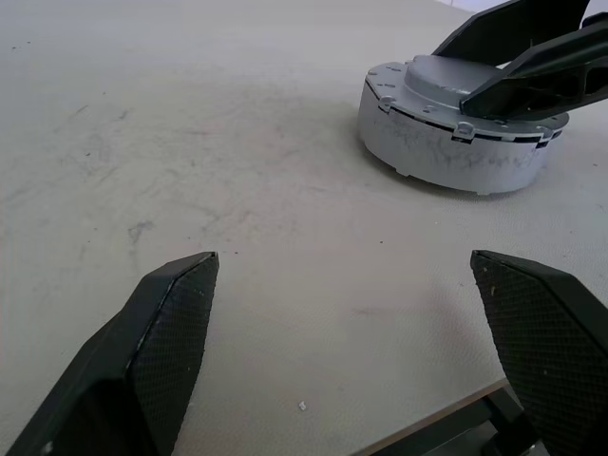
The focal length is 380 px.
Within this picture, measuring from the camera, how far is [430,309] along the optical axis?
120 millimetres

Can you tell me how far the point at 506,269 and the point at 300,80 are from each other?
21.0 centimetres

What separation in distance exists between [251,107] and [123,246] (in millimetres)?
122

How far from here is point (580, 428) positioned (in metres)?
0.06

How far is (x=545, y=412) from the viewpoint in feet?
0.23

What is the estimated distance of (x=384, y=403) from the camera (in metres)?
0.09

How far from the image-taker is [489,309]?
9.4 cm

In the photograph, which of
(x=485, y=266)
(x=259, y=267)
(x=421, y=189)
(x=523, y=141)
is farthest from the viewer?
(x=421, y=189)

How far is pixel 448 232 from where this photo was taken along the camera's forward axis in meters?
0.15

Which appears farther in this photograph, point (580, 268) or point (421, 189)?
point (421, 189)

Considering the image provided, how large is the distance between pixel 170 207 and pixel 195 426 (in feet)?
0.28

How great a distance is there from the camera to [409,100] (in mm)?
166

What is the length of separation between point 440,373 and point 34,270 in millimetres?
123

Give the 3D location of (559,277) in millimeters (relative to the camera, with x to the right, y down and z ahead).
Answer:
(51, 9, 74)

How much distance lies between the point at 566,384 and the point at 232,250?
0.10 meters

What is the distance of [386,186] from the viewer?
173 mm

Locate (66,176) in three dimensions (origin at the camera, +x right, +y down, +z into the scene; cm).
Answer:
(-9.5, -2.2, 14.9)

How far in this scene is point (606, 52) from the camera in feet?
0.40

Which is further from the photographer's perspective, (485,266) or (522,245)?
(522,245)

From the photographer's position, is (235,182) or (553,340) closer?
(553,340)

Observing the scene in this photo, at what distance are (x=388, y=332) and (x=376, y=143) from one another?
3.94 inches

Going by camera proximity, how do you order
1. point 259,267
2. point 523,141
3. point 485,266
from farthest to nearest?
1. point 523,141
2. point 259,267
3. point 485,266

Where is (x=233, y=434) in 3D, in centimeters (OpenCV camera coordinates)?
(-1.6, 4.6, 8.3)
